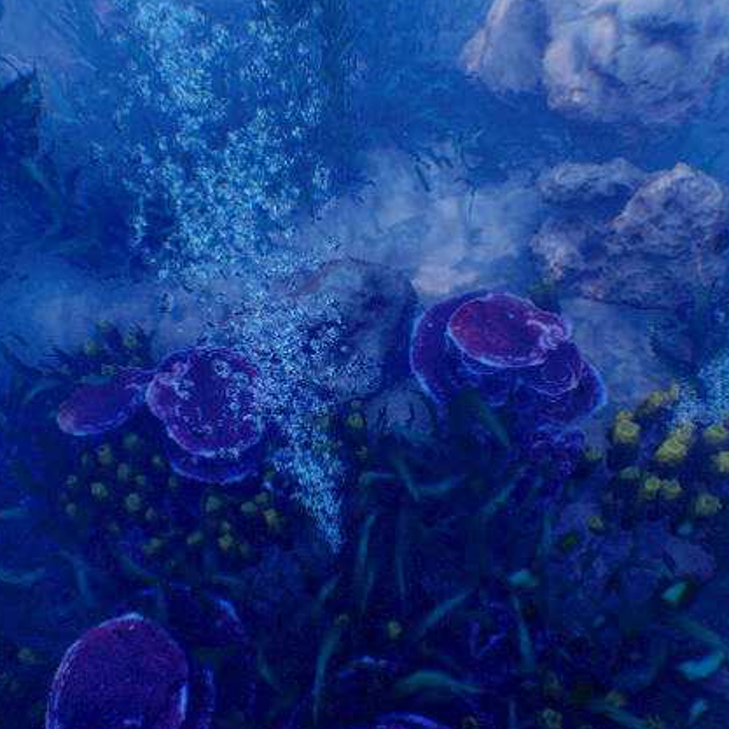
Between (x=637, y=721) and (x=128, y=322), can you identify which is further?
(x=128, y=322)

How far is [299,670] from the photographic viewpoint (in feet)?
13.0

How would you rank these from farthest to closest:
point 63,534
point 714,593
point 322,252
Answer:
point 322,252 > point 63,534 > point 714,593

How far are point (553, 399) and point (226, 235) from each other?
4442 millimetres

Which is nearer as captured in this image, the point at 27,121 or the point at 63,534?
the point at 63,534

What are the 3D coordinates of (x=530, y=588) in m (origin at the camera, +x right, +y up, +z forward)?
(1.30, -1.75, 4.53)

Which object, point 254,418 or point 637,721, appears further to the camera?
point 254,418

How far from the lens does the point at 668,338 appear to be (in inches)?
233

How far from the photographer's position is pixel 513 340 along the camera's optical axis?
521 cm

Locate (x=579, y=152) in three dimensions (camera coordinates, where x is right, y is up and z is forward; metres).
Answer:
(3.02, 3.01, 7.97)

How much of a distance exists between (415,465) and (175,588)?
2.32m

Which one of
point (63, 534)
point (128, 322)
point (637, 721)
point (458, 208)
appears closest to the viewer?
point (637, 721)

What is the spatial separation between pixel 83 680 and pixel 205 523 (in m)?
1.41

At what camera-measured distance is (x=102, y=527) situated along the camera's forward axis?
15.9 ft

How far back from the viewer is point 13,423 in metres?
5.62

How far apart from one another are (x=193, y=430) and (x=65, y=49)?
27.4ft

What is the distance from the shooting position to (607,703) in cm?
324

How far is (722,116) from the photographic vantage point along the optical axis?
306 inches

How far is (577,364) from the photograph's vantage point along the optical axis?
530 centimetres

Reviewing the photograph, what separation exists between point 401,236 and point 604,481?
13.6 feet

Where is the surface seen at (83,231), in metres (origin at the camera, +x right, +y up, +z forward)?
(-3.25, 1.54, 6.25)

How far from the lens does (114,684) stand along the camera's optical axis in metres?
3.57

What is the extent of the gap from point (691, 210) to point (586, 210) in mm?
1342
